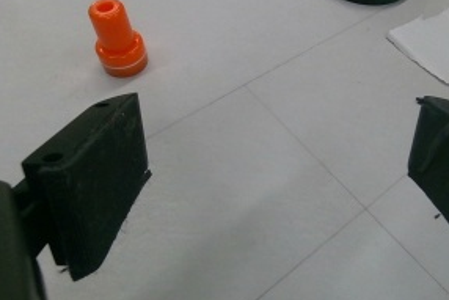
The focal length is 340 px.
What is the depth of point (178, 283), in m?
0.13
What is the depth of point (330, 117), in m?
0.18
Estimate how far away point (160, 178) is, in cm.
15.7
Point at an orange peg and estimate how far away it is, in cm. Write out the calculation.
Location: (120, 44)
Edge pixels: (95, 47), (132, 29)
Size in pixels = √((132 - 95)² + (47 - 29)²) = 41 px
True size ≈ 2.3 cm
Depth = focal length · true size / size in pixels = 340 · 2.3 / 41 = 19.1 cm
